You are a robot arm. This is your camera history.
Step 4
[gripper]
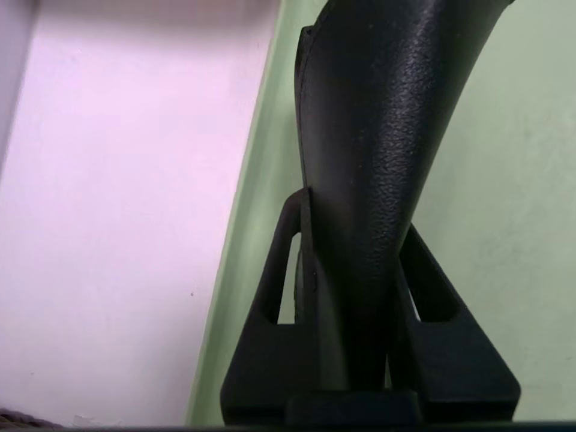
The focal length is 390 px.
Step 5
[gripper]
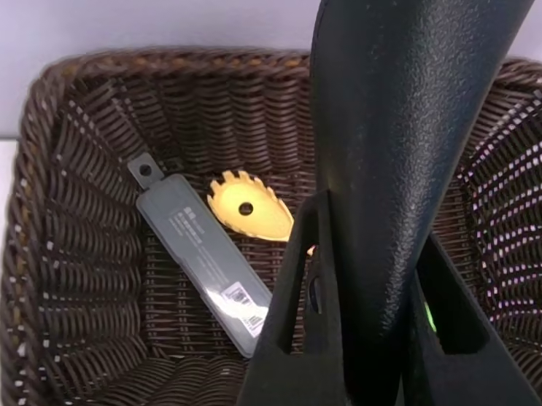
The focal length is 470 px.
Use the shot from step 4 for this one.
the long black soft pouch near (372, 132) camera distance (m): 0.08
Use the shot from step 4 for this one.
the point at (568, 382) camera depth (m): 0.15
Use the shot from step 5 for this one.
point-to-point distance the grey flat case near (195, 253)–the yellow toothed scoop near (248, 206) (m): 0.05
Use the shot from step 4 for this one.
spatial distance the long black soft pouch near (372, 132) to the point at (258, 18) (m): 0.15
